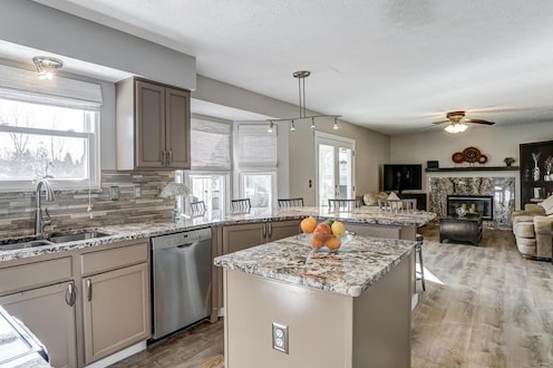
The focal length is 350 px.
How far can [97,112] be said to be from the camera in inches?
114

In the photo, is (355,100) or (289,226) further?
(355,100)

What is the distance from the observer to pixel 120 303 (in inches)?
94.1

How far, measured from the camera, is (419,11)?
8.58 ft

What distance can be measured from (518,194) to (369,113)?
4799 mm

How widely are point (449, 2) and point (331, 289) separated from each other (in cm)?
224

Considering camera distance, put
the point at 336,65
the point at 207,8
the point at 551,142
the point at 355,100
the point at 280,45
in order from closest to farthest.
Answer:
the point at 207,8
the point at 280,45
the point at 336,65
the point at 355,100
the point at 551,142

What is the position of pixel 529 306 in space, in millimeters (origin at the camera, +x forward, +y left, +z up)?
(3719, -2499, -1219)

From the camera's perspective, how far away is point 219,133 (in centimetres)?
469

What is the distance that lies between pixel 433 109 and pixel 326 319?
18.9 ft

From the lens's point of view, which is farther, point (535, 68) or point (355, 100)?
point (355, 100)

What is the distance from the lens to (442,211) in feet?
31.5

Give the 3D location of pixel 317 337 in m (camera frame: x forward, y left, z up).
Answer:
(1.48, -0.16, -0.64)

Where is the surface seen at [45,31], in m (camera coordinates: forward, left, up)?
(2.19, 1.56, 1.02)

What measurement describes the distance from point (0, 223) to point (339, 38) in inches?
119

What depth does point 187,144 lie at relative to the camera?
11.0 feet

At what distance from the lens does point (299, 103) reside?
5.53 metres

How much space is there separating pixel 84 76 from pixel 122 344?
214cm

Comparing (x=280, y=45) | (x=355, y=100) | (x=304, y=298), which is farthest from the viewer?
(x=355, y=100)

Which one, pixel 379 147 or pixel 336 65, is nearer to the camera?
pixel 336 65

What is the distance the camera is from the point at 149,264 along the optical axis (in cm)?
259

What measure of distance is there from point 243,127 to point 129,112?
7.32ft

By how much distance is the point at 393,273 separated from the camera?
187 cm
